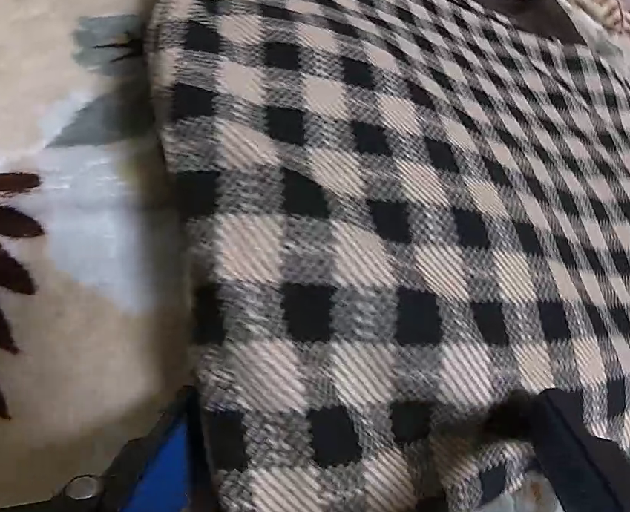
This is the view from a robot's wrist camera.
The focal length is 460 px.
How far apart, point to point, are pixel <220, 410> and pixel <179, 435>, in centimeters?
1.1 centimeters.

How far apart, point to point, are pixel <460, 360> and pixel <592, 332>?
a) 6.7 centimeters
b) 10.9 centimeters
a

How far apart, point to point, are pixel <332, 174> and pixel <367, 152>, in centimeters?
1.7 centimeters.

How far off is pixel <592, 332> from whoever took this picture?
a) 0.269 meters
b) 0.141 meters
b

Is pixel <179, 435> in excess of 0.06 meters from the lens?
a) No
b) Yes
b

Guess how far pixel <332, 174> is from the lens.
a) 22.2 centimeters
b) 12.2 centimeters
b

